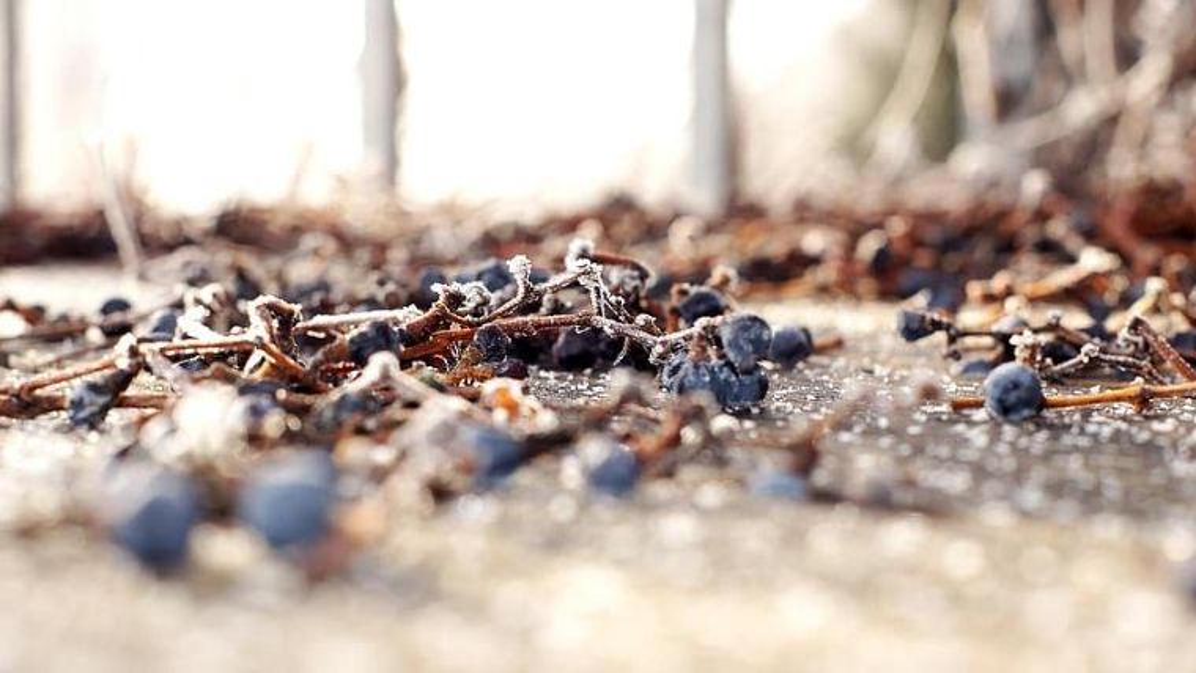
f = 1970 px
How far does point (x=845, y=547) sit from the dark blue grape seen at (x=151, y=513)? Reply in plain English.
I'd say 7 centimetres.
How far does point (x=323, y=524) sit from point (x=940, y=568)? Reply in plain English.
I'd say 6 centimetres.
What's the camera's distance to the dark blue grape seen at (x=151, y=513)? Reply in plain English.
Approximately 19 centimetres.
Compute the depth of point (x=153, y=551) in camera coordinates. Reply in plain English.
19 centimetres or so.
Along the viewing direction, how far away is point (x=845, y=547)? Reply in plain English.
The camera is 21 centimetres from point (x=845, y=547).
